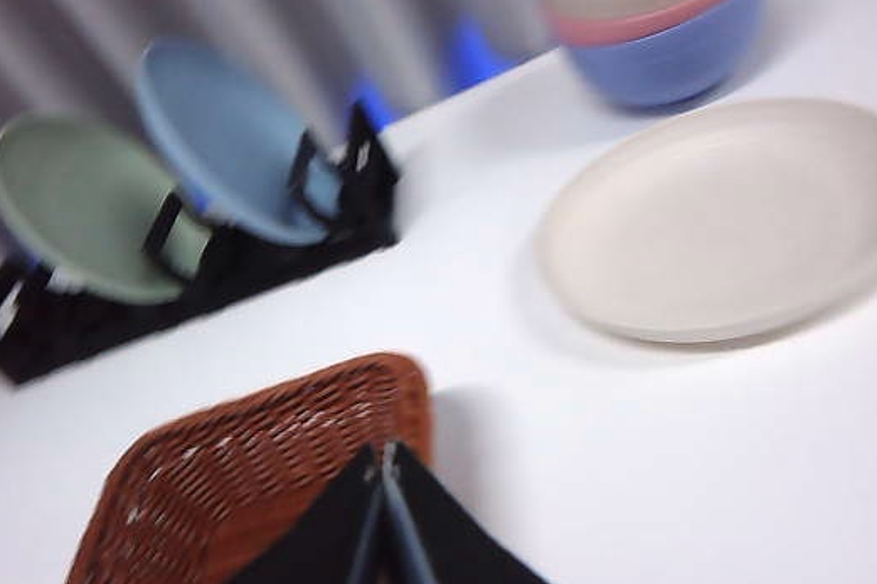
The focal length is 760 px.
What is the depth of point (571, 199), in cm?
49.4
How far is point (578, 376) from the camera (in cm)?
41.4
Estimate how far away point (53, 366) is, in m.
0.704
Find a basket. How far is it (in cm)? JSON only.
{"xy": [255, 472], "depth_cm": 43.4}
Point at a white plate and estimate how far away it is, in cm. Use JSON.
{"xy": [724, 219], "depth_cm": 44.2}
